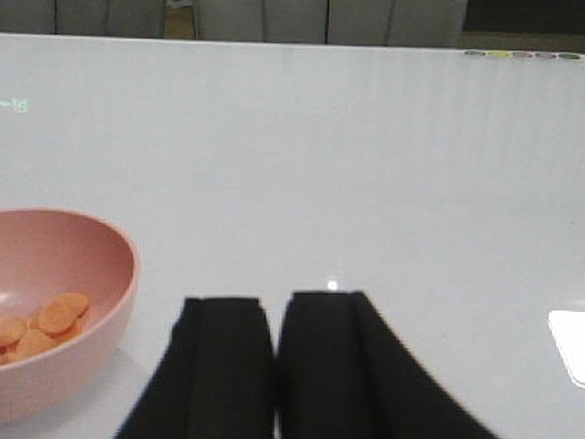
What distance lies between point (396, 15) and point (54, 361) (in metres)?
1.030

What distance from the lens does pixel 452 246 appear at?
0.487 meters

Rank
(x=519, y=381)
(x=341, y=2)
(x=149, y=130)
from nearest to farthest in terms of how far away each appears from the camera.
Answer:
(x=519, y=381)
(x=149, y=130)
(x=341, y=2)

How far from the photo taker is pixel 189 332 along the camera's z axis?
0.106 metres

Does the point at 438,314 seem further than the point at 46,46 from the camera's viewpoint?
No

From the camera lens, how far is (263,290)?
17.11 inches

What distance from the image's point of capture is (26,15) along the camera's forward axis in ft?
4.237

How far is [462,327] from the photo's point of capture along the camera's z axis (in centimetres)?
41.6

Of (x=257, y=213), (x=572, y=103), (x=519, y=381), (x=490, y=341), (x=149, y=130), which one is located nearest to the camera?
(x=519, y=381)

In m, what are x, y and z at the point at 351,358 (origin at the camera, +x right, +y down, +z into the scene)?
(0.008, 0.019, 0.101)

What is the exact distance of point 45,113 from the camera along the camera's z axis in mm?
666

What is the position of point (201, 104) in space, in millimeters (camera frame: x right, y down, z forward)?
(-90, -114, 695)

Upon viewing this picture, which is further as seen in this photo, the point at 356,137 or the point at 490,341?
the point at 356,137

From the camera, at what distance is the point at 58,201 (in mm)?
521

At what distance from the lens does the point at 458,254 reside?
47.9 cm

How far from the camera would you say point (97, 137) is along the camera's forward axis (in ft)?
2.035

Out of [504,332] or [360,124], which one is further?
[360,124]

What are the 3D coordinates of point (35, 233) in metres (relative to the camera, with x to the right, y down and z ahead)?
(-0.144, 0.008, 0.396)

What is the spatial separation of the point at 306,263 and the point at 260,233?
4.6 cm

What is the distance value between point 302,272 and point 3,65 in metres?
0.507

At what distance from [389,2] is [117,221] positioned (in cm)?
85.4

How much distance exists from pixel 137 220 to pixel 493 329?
246mm

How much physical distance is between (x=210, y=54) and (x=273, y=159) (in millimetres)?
298
